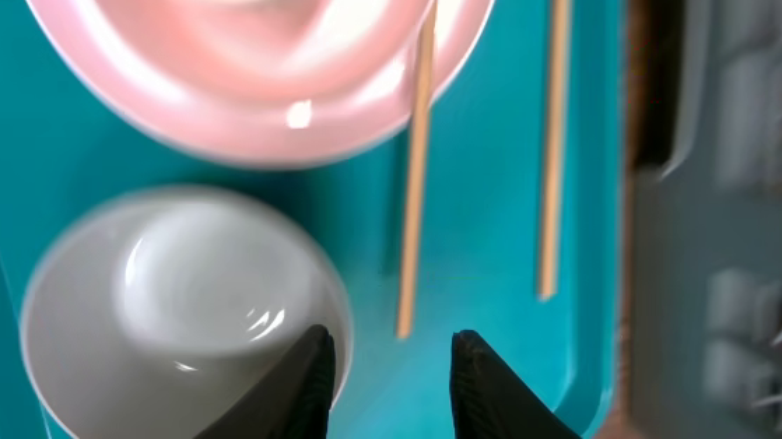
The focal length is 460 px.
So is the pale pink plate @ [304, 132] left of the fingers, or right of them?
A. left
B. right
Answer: A
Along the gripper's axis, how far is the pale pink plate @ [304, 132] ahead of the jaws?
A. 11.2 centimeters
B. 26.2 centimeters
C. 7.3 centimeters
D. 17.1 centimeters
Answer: A
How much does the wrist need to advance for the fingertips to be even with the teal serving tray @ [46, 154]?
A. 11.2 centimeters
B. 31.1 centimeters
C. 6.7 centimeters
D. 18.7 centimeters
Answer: A
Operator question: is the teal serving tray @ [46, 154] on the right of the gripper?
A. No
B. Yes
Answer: A
